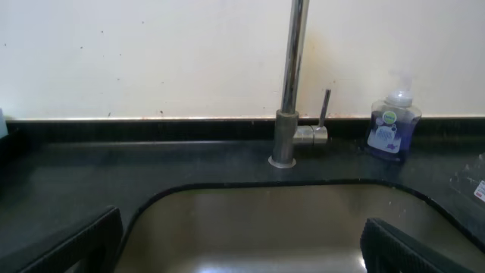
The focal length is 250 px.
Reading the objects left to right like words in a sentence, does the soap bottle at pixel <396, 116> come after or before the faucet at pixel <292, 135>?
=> after
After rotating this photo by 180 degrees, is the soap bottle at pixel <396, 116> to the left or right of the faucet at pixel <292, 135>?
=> left
